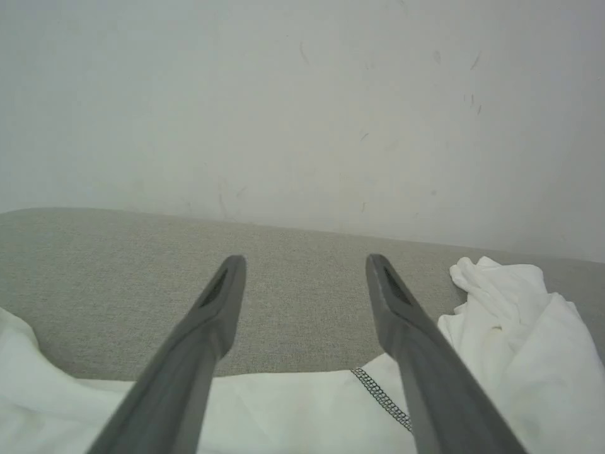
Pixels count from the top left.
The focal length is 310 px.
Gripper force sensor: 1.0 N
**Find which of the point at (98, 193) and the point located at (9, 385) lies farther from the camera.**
the point at (98, 193)

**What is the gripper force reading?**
1.0 N

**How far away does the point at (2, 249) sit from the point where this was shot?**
around 33.2 cm

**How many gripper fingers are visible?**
Two

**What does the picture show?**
White fabric with a dark stitched seam lies on a grey textured surface in front of a pale, scuffed wall, with a gripper's fingers reaching in from below.

